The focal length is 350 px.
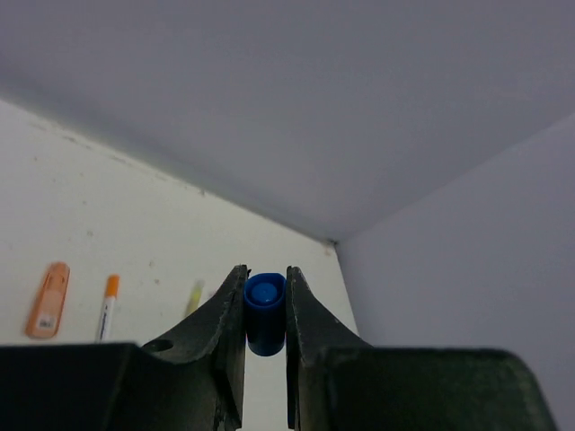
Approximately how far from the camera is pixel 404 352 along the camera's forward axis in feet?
0.11

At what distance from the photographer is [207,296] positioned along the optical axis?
546mm

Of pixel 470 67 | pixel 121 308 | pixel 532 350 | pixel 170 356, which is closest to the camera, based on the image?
pixel 170 356

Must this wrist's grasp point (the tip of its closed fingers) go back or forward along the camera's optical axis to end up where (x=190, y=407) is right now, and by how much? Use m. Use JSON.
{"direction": "back", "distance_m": 0.093}

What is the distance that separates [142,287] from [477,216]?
727 millimetres

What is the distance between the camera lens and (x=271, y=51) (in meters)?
0.50

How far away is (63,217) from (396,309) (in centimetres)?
72.8

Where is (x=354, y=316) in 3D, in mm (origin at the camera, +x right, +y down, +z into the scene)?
(163, 261, 928)

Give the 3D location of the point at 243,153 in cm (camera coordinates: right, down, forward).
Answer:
(-9.2, -12.2, 65.7)

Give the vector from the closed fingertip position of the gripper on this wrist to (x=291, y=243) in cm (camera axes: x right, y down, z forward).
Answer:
(0.5, 3.4, 66.1)

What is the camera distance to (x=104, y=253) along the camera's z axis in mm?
453

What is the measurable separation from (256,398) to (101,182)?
39.1 cm

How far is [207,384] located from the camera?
0.07 meters

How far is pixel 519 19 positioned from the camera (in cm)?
53.5

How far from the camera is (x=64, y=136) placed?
492mm

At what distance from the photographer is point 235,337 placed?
0.10m

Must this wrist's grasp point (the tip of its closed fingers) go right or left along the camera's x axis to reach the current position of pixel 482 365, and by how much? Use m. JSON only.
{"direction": "right", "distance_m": 0.026}

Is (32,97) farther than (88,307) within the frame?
Yes

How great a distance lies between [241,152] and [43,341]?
420 millimetres

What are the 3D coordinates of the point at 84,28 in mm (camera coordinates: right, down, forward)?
(-261, -237, 432)

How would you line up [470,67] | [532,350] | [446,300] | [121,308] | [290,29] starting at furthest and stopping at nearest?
[446,300]
[532,350]
[470,67]
[290,29]
[121,308]

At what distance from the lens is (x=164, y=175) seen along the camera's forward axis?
0.61 m

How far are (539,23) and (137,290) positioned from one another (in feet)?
2.37

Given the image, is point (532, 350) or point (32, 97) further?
point (532, 350)

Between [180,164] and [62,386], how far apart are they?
0.65 meters

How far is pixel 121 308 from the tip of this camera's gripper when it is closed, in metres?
0.36

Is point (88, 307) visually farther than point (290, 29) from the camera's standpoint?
No
